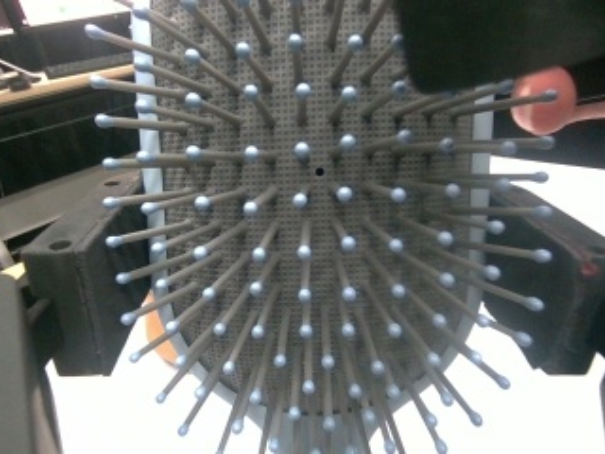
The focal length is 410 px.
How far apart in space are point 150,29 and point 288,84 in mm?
34

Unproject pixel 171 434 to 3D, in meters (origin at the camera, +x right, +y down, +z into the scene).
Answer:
(-0.073, 0.115, 0.225)

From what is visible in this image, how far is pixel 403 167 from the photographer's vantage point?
9.1 centimetres

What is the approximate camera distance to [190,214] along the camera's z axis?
0.294ft

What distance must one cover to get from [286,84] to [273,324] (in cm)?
5.3

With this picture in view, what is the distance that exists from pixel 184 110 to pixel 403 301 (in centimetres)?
6.5

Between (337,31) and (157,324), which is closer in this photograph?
(337,31)

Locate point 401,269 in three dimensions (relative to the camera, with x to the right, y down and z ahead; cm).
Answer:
(2.2, 1.0, 9.4)

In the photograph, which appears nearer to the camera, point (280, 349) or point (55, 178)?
point (280, 349)

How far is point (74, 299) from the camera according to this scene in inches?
2.79

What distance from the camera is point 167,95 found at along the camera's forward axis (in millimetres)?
84

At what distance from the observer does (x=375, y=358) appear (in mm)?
87

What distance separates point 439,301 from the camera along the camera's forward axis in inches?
3.86

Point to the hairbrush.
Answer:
[314,248]

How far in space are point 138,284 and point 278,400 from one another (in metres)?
0.040

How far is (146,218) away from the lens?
0.091 metres

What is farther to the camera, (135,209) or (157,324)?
(157,324)

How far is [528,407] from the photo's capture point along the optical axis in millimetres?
219
